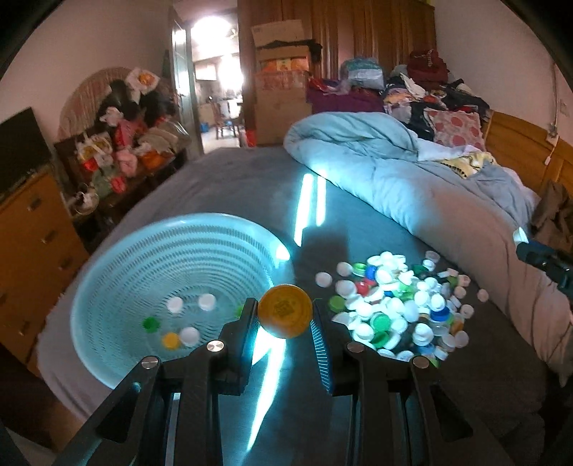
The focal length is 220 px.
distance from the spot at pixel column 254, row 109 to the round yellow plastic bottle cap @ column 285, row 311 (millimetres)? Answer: 1825 millimetres
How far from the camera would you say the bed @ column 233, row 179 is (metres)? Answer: It's roughly 0.817 metres from the lens.
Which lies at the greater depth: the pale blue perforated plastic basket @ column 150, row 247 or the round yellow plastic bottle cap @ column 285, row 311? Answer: My answer is the pale blue perforated plastic basket.
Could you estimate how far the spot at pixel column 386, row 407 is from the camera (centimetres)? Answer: Approximately 4.8 centimetres.
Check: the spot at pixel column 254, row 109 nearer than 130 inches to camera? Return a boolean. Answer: true
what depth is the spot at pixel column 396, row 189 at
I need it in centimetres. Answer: Approximately 58.2 centimetres.
